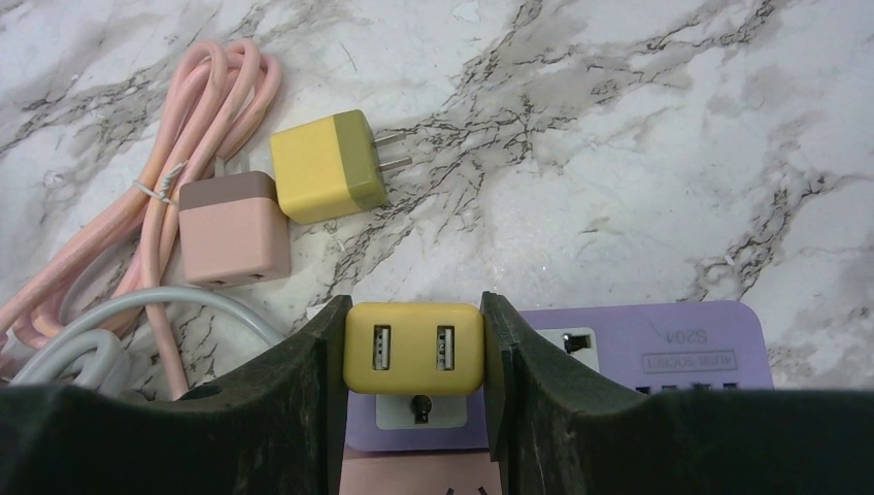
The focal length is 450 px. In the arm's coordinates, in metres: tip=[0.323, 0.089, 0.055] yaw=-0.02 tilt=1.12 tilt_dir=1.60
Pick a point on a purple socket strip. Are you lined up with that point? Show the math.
Purple socket strip: pixel (660, 351)
Where the gripper would land if it went straight down: (419, 305)
Gap right in the image: about 0.086 m
Gap up in the image: about -0.015 m
Image right, in the arm's axes = (cos(yaw), sin(yaw)) = (cos(-0.02), sin(-0.02)) = (1.000, -0.020)
Image up, in the arm's axes = (-sin(yaw), cos(yaw)) = (0.020, 1.000)
Move = gap right * image right + gap up * image up = 0.086 * (1.000, -0.020) + (-0.015) * (0.020, 1.000) = (0.086, -0.017) m
Goal = tip + move = (0.323, 0.089) + (0.086, -0.017) = (0.409, 0.072) m
Distance to move = sqrt(0.086^2 + (-0.017)^2) = 0.088 m
Lined up (within 0.02 m)? 0.088 >= 0.02, so no
